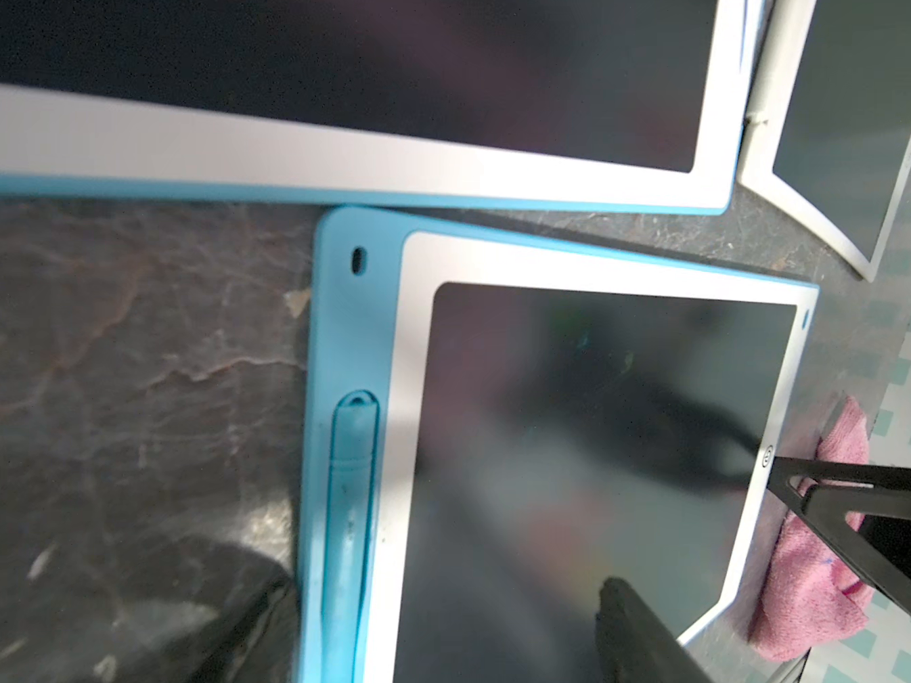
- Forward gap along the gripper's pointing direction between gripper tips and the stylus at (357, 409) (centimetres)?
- 1.4cm.
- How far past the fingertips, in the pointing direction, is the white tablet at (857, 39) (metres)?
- 0.178m.
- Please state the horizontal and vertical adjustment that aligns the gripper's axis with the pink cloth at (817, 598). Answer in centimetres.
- Right 27.0cm, down 20.6cm.
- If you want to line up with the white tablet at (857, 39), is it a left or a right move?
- Right.
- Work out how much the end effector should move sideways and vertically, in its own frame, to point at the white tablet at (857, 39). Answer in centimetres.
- Right 18.4cm, up 11.5cm.
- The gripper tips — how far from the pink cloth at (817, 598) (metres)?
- 0.374m.
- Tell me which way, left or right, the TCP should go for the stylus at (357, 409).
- Left.
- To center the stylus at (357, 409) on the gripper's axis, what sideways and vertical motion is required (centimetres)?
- Left 1.8cm, up 3.8cm.
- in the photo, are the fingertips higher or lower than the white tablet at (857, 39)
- Lower.
